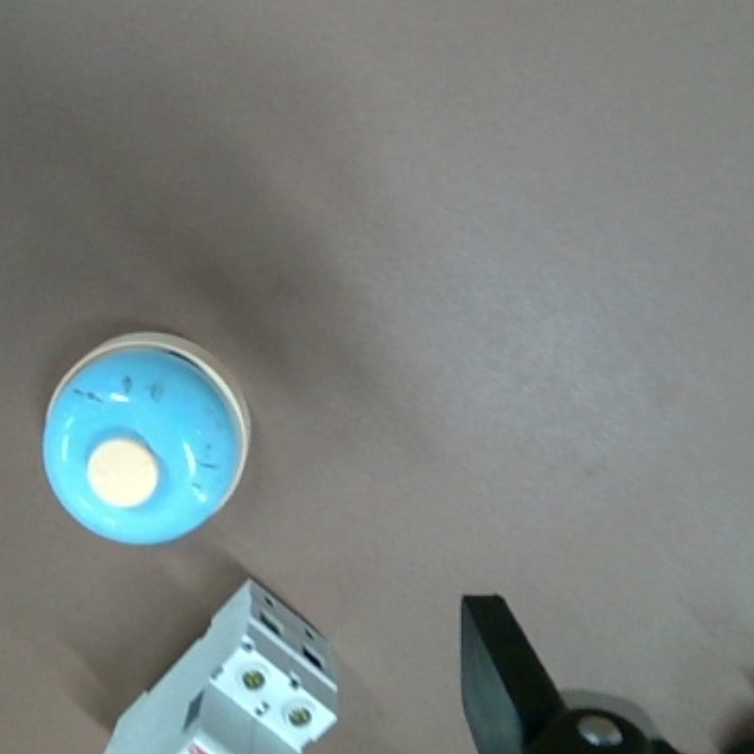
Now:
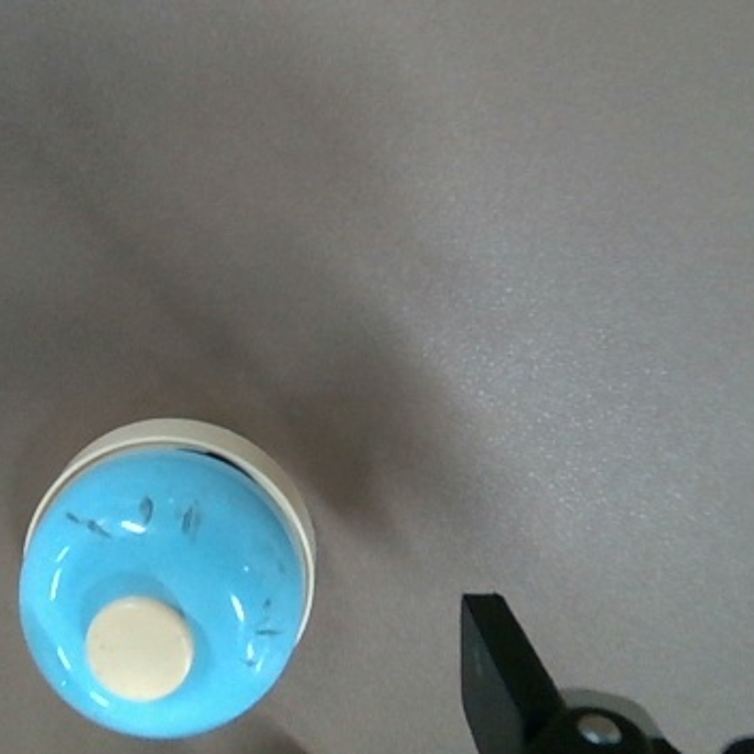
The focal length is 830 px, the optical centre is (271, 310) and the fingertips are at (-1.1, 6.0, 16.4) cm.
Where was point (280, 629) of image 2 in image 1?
[218, 464]
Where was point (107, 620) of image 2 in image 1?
[102, 453]
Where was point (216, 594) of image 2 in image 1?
[173, 439]
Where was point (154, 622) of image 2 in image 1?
[133, 455]
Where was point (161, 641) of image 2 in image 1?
[137, 468]
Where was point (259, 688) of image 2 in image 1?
[205, 509]
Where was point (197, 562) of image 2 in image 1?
[161, 419]
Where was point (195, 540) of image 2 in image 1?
[160, 404]
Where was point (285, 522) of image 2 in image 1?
[224, 397]
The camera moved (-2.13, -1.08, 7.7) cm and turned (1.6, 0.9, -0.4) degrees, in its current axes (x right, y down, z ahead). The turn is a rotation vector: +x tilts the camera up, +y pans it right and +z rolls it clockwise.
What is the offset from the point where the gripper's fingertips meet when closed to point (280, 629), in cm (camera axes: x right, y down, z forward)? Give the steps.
In image 1: (218, 464)
Lens distortion: small
Corrected for the turn = (218, 464) rotated by (-1.6, -0.9, 0.4) degrees = (203, 488)
Shift in y = 488 - 629 = -141 px
Pixels from centre = 488 - 310 = 178 px
Depth = (focal length * move down - pixels from centre * move ahead) / shift = (830 * (-1.08) - 178 * 7.7) / (-141) = (-896.4 - 1370.6) / (-141) = -2267 / (-141) = 16.1 cm
Right of the camera = (x - centre x) * depth / focal length = (280 - 271) * 16.1 / 830 = 0.2 cm
Down from the camera = (y - centre y) * depth / focal length = (629 - 310) * 16.1 / 830 = 6.2 cm
Offset = (right, down, depth) - fingertips = (0.2, 6.2, 16.1) - (-1.1, 6.0, 16.4) = (1.3, 0.2, -0.3) cm
Would closing now pinch that exact spot? yes
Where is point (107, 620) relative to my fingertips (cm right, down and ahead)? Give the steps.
In image 1: (102, 453)
Lens distortion: small
Corrected for the turn = (102, 453) rotated by (-1.6, -0.9, 0.4) degrees = (86, 476)
Shift in y = 476 - 620 = -144 px
Pixels from centre = 476 - 310 = 166 px
Depth = (focal length * move down - pixels from centre * move ahead) / shift = (830 * (-1.08) - 166 * 7.7) / (-144) = (-896.4 - 1278.2) / (-144) = -2174.6 / (-144) = 15.1 cm
Right of the camera = (x - centre x) * depth / focal length = (107 - 271) * 15.1 / 830 = -3.0 cm
Down from the camera = (y - centre y) * depth / focal length = (620 - 310) * 15.1 / 830 = 5.6 cm
Offset = (right, down, depth) - fingertips = (-3.0, 5.6, 15.1) - (-1.1, 6.0, 16.4) = (-1.9, -0.4, -1.3) cm
Would closing now pinch that exact spot? yes
